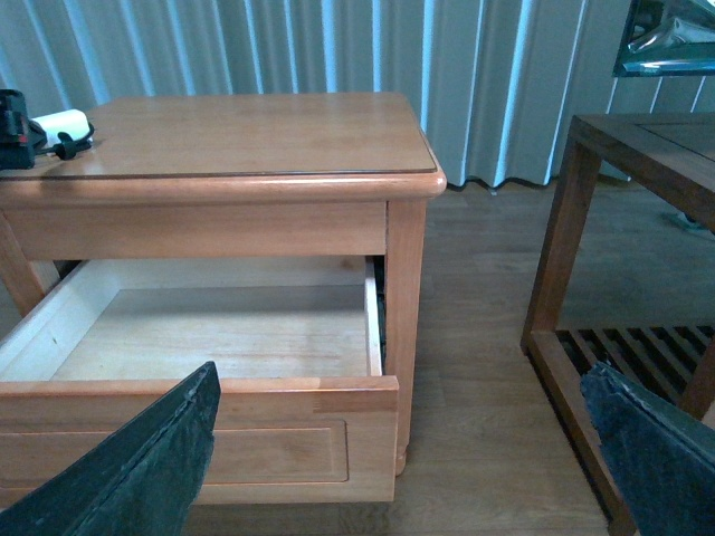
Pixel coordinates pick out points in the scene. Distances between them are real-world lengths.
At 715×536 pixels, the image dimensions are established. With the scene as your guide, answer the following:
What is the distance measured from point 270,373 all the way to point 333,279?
172mm

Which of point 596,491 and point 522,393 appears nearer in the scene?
point 596,491

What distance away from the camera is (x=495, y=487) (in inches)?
26.14

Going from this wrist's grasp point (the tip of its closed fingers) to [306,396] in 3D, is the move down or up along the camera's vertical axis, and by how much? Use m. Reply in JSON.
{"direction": "down", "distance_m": 0.064}

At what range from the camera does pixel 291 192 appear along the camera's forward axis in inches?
16.03

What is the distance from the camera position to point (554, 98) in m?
1.474

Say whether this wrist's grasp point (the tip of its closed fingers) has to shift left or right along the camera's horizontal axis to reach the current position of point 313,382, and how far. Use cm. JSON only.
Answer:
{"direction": "left", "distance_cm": 4.0}

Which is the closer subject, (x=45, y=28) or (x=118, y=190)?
(x=118, y=190)

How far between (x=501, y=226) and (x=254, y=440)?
1.229 meters

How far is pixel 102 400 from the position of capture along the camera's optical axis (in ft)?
1.024

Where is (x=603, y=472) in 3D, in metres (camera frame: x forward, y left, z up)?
(0.089, -0.050, -0.040)

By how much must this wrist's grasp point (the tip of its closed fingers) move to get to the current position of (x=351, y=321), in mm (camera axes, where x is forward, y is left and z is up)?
(435, 16, -35)

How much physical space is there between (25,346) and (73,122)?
229mm

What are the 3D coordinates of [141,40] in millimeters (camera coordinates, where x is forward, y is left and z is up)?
(1277, 629, 675)

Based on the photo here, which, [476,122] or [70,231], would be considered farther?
[476,122]

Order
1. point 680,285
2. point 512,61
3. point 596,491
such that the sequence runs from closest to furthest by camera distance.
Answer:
point 596,491 < point 680,285 < point 512,61

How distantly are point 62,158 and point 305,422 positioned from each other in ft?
1.185

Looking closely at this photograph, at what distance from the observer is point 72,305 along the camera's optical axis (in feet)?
1.621

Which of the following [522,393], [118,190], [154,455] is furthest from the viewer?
[522,393]

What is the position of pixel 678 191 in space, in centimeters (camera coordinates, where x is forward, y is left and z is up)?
(46.0, -33.5, 8.6)

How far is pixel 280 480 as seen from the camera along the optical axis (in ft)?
1.196

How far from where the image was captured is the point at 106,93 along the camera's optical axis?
1.349 meters

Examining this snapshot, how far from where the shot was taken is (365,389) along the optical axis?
1.015 feet

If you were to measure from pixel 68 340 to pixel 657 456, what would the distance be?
0.559m

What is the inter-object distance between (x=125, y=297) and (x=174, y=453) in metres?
0.571

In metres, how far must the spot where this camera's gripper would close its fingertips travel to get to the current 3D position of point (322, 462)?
0.284

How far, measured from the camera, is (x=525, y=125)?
5.113ft
